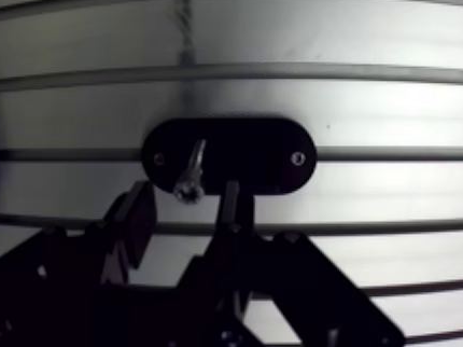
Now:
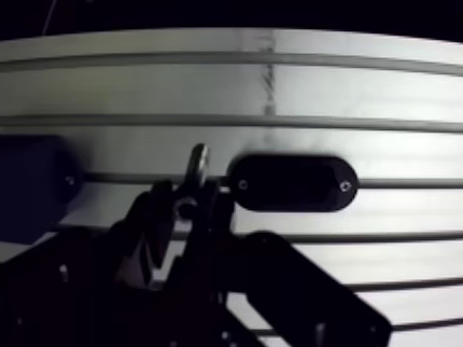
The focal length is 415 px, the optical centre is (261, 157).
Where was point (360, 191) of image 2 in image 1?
[319, 165]
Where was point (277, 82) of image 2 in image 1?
[195, 20]
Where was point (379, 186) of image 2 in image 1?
[346, 158]
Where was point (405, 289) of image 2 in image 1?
[388, 294]
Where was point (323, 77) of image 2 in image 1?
[258, 9]
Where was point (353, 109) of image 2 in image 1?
[302, 51]
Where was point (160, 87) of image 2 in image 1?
[57, 40]
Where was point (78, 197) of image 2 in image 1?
out of view
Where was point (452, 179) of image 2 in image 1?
[450, 148]
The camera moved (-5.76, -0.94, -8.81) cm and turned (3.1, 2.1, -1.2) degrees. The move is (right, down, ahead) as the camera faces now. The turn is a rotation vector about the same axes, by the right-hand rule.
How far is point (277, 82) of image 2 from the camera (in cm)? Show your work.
In image 1: (195, 20)
Lens distortion: too large to triangulate
Estimated depth ~ 32.2 cm
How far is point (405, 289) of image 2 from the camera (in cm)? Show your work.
In image 1: (388, 294)
Lens distortion: too large to triangulate
Estimated depth ~ 36.2 cm
